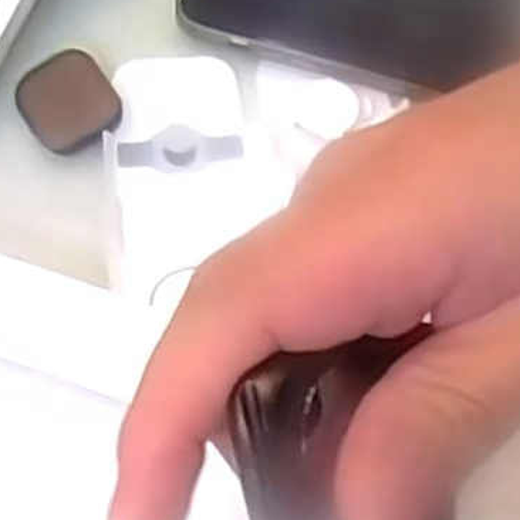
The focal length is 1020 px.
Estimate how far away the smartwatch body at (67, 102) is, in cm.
42.0
